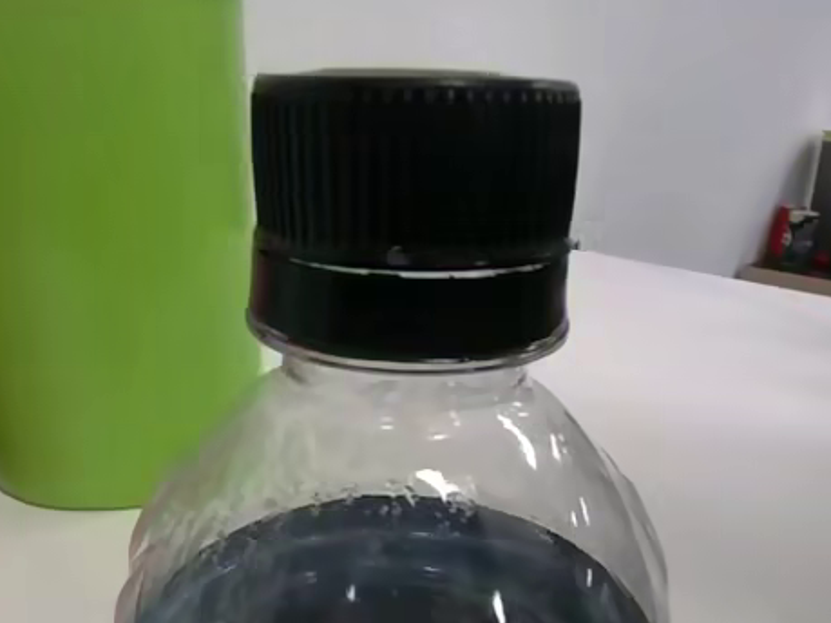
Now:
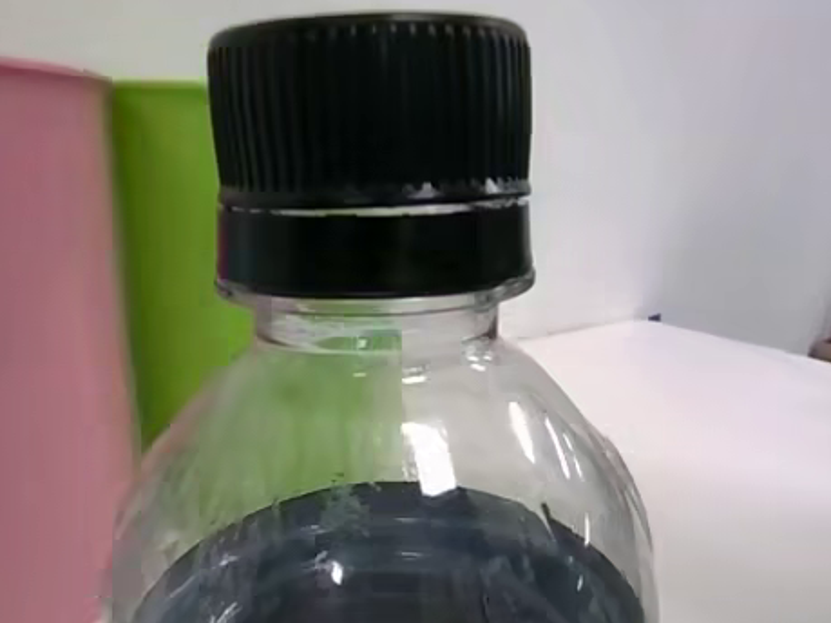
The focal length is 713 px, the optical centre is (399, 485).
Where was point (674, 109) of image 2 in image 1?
[578, 15]
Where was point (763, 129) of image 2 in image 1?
[674, 37]
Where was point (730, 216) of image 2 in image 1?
[645, 133]
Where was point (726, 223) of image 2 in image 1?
[642, 141]
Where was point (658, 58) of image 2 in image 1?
out of view
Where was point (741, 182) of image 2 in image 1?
[654, 95]
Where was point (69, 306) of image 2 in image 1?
out of view
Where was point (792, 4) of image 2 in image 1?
out of view
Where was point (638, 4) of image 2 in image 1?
out of view
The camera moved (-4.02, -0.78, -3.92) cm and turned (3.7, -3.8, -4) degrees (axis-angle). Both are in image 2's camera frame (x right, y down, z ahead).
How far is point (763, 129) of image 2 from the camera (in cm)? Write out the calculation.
Match in image 1: (674, 37)
Lens distortion: small
Without the rotation = (674, 37) rotated by (-3.7, 3.8, 4) degrees = (748, 108)
Shift in y = 108 - 129 = -21 px
Pixels from centre = 108 - 485 = -377 px
Depth = (focal length × move down - pixels from centre × move ahead) / shift = (713 × (-0.78) - (-377) × (-3.92)) / (-21) = (-556.14 - 1477.84) / (-21) = -2033.98 / (-21) = 96.9 cm
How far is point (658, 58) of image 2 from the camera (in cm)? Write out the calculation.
Match in image 1: out of view, so can't triangulate
Depth ≈ 77.4 cm
